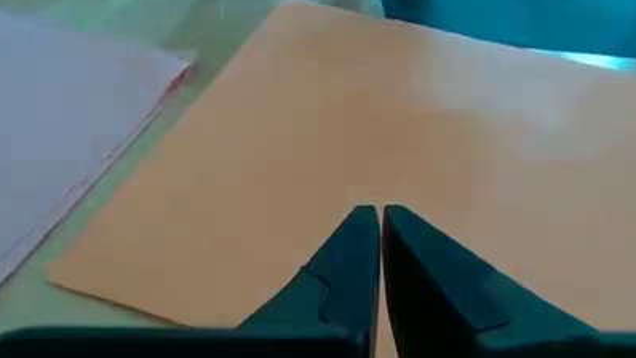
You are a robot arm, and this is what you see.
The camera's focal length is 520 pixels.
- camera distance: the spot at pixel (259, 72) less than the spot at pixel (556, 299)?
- no
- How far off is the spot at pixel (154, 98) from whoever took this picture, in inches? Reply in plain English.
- The camera is 9.7 inches from the spot at pixel (154, 98).
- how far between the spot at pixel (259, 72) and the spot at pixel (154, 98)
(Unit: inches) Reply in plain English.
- My estimate is 2.2 inches.
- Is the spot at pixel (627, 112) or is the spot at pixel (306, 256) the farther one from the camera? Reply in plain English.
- The spot at pixel (627, 112) is further away.
